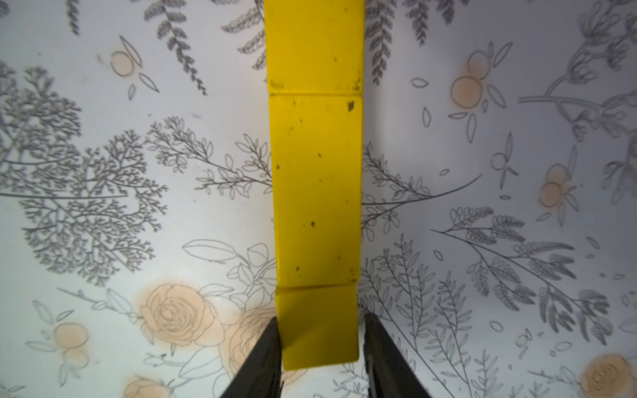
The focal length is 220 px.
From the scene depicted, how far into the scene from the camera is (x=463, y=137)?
0.092 meters

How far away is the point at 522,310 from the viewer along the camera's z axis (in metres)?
0.108

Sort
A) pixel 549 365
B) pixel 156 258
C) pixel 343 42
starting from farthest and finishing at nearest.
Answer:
pixel 549 365
pixel 156 258
pixel 343 42

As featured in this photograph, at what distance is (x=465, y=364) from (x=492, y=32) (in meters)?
0.139

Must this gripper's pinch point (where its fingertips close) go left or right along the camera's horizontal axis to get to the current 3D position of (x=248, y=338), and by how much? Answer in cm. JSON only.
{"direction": "left", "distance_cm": 3.3}

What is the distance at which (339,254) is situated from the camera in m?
0.080

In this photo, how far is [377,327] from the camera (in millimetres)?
85

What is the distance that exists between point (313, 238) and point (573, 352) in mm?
150

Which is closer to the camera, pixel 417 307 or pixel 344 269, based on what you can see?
pixel 344 269

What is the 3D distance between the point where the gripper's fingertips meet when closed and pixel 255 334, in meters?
0.031

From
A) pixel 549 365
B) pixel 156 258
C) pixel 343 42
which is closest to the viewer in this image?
pixel 343 42

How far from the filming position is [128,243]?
89 mm

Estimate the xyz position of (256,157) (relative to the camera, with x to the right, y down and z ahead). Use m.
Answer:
(-0.025, -0.016, 0.088)

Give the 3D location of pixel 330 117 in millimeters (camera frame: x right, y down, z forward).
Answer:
(3, -25, 72)

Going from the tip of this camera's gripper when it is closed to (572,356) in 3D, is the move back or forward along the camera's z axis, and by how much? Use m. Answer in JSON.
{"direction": "forward", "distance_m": 0.019}

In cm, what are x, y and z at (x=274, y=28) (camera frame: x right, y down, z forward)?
(-1.4, -4.8, 6.6)

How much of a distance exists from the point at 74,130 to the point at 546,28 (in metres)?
0.183

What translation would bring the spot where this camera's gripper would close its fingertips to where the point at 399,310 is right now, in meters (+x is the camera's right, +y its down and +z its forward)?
(0.035, -0.003, 0.008)

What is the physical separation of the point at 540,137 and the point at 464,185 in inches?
1.46

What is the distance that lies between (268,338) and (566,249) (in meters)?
0.138

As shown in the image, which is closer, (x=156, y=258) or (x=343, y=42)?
(x=343, y=42)

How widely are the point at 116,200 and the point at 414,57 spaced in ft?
0.414

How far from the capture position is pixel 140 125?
8.3 centimetres

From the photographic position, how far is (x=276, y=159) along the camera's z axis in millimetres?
72

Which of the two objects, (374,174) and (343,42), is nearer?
(343,42)

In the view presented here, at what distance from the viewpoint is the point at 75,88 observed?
0.079 m

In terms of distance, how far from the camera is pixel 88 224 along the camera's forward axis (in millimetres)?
87
